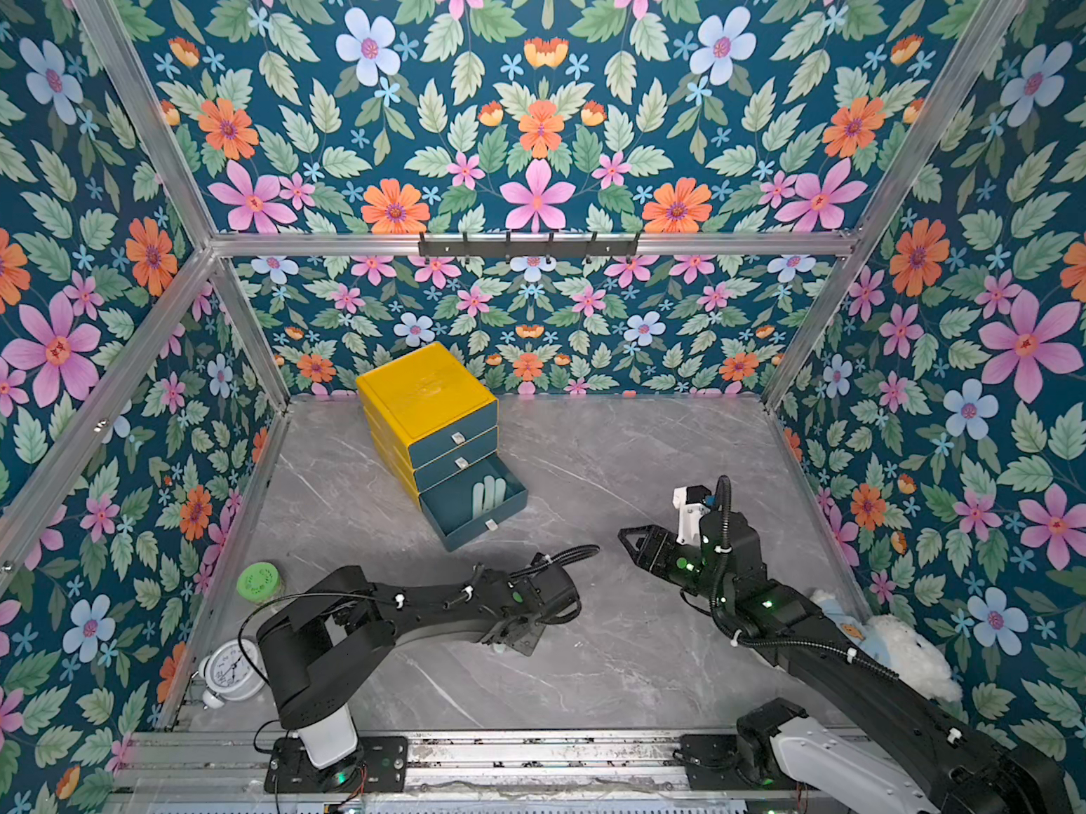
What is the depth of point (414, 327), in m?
1.12
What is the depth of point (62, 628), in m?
0.67
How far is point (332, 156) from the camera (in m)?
0.84
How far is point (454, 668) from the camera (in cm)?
84.5
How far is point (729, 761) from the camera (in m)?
0.75
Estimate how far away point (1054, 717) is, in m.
0.64
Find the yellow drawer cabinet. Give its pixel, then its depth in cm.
(414, 395), 93.8 cm
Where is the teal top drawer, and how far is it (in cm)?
(452, 436), 90.5 cm
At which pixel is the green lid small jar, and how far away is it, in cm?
(260, 582), 88.5 cm
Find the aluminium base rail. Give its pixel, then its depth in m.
(624, 761), 0.763 m
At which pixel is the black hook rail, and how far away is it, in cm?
(466, 248), 93.0 cm
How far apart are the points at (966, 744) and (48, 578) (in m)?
0.99
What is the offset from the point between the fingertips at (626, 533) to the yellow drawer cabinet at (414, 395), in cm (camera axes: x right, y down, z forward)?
-35.9, -23.3, 11.4
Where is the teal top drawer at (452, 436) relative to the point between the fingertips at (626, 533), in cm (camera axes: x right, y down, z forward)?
-28.8, -15.7, 8.1
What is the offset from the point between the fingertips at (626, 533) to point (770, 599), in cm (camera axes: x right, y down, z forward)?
11.4, 3.9, -22.1
